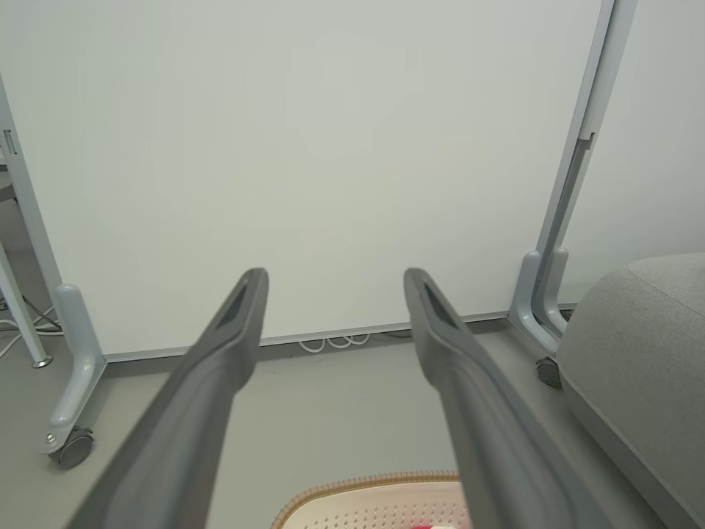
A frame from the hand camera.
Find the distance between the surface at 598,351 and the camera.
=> around 58.0 cm
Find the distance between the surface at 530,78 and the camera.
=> around 64.1 cm
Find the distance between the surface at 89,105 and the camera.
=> around 51.1 cm
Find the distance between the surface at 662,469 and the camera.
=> around 47.5 cm
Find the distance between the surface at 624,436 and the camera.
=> around 53.6 cm
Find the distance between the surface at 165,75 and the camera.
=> around 51.7 cm
